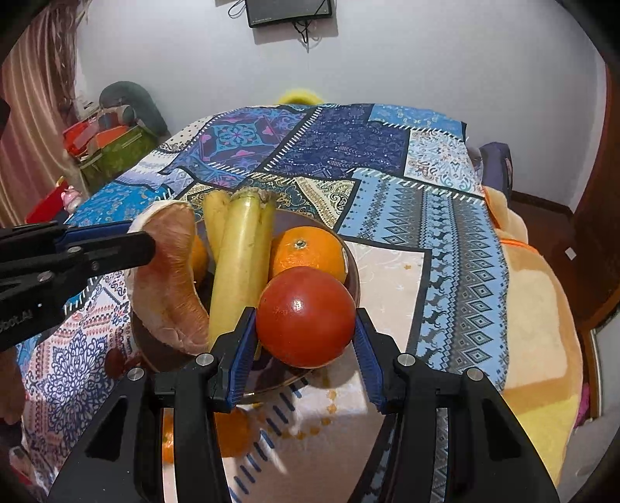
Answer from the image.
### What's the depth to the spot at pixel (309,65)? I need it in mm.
It's about 903 mm away.

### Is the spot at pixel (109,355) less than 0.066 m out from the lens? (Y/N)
N

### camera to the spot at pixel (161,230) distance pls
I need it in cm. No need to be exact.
The camera is 12 cm from the spot at pixel (161,230).

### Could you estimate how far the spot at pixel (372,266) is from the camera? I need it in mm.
Estimated at 201 mm.

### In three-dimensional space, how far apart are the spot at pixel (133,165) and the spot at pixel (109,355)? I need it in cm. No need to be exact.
It comes to 147 cm.

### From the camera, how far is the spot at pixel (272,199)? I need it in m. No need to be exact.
0.15 m.

